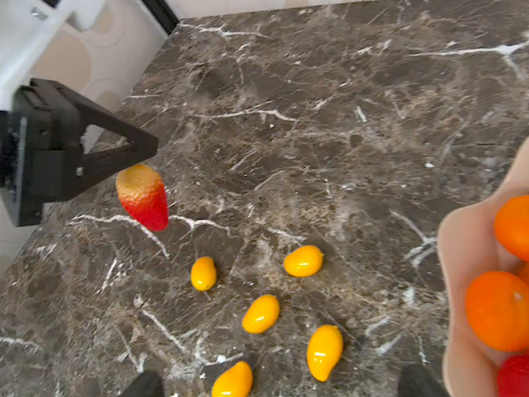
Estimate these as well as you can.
[request] After spinning the image half a turn, is the strawberry at (144, 195) on the right-hand side?
[A] no
[B] yes
[reply] [B] yes
[request] Does the bowl at (462, 243) come after or before the image centre in a left-to-right scan?
[A] after
[B] before
[reply] [A] after
